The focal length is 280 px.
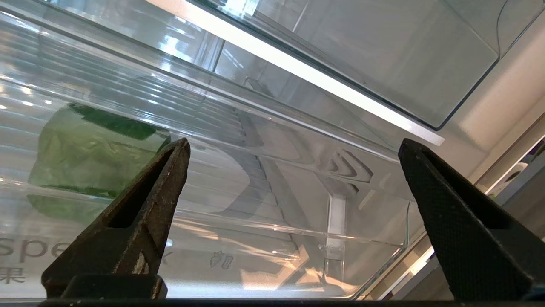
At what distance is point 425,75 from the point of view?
0.205m

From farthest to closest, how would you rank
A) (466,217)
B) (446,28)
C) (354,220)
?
(354,220), (446,28), (466,217)

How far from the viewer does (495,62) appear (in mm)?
205

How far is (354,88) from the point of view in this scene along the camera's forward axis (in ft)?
0.638

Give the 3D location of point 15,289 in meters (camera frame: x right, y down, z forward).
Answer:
(-0.161, 0.084, 0.171)

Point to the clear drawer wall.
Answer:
[298, 238]

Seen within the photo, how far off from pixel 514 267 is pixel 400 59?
15.9 centimetres

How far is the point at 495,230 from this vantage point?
0.075 m

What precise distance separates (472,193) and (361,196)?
18.6 centimetres

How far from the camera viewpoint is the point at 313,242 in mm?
285

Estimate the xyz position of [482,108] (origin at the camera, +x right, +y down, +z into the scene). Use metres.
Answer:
(0.162, -0.036, 0.214)

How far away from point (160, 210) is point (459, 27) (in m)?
0.219

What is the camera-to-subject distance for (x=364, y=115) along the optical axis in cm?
22.7

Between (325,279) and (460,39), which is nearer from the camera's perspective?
(460,39)

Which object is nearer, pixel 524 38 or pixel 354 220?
pixel 524 38

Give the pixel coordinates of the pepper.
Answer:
(84, 158)

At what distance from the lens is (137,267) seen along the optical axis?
73 mm

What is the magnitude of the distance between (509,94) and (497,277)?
19.7 centimetres

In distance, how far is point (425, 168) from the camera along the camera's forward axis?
103 millimetres
